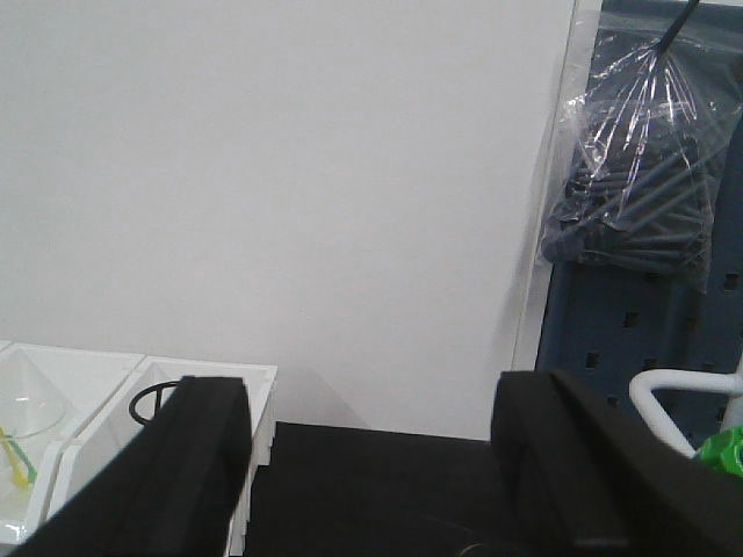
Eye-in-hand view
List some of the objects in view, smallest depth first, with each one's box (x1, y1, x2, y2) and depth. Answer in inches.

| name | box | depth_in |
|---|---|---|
| green plastic object | [695, 426, 743, 479] | 14.7 |
| white metal tube | [629, 369, 743, 457] | 21.1 |
| white plastic bin | [49, 357, 277, 556] | 21.6 |
| black cable | [129, 381, 180, 426] | 23.2 |
| clear plastic bag | [541, 2, 743, 291] | 23.2 |
| white plastic bin | [0, 343, 144, 555] | 26.8 |

